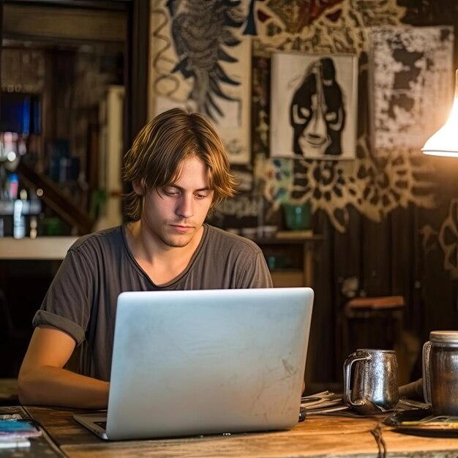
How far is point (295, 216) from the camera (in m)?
4.89
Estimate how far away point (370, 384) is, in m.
2.10
